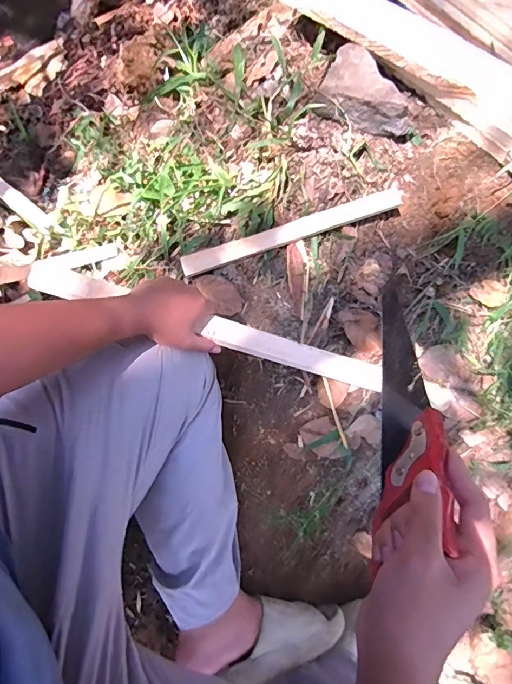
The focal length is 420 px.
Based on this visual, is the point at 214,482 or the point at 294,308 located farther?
the point at 294,308

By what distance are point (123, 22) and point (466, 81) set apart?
1130mm

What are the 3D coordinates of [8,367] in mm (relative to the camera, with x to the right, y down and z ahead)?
(-246, 25, 421)

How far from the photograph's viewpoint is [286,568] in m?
0.770

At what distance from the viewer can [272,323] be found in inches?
30.33

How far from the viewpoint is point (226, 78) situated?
2.717ft

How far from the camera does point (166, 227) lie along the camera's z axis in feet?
2.753

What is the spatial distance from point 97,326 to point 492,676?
925mm

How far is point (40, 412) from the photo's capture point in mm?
505

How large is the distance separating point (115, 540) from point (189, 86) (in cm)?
83.1

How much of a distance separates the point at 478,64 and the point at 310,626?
95.9cm

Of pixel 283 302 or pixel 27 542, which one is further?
pixel 283 302

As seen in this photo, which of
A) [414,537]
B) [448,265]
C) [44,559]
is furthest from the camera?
[448,265]

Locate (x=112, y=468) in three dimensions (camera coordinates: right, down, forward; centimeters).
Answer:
(-17.1, 15.1, 50.4)

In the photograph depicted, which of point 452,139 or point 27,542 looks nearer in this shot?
point 27,542

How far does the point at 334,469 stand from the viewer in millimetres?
732

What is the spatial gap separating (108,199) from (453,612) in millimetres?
942

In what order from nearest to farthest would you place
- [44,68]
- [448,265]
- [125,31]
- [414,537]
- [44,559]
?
[414,537]
[44,559]
[448,265]
[125,31]
[44,68]

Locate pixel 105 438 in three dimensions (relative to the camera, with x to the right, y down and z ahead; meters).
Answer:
(-0.183, 0.117, 0.515)

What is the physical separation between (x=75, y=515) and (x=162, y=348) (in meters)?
0.236

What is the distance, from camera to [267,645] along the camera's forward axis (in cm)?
63.8

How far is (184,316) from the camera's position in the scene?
0.594 meters

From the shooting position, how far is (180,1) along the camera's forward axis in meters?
1.343
